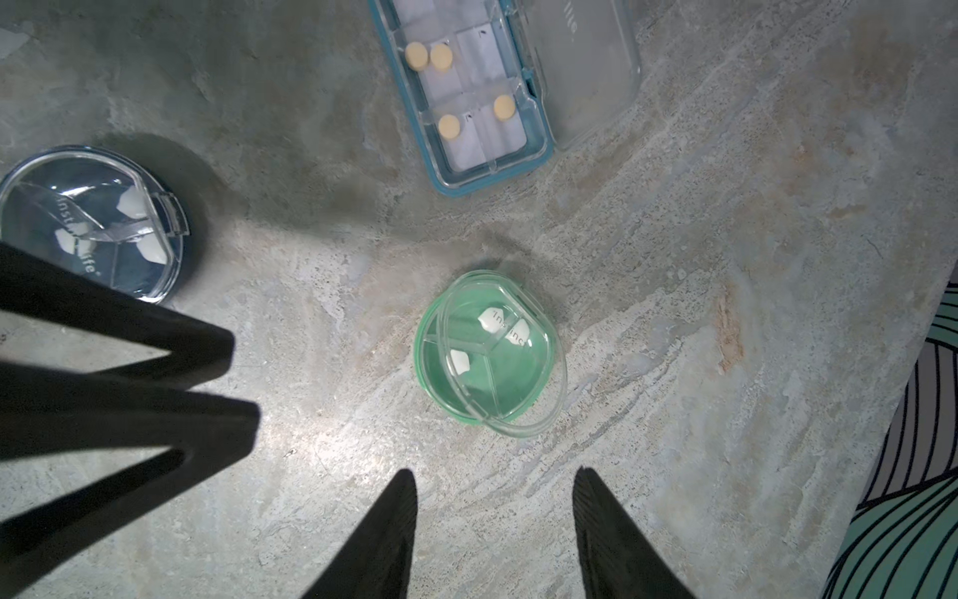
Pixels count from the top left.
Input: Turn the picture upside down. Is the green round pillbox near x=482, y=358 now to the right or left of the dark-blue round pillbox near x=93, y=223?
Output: left
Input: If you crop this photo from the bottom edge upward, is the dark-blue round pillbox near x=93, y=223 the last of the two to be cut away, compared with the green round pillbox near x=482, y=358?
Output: yes
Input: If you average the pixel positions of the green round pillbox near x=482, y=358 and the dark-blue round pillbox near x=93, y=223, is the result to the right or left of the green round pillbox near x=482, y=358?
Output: left
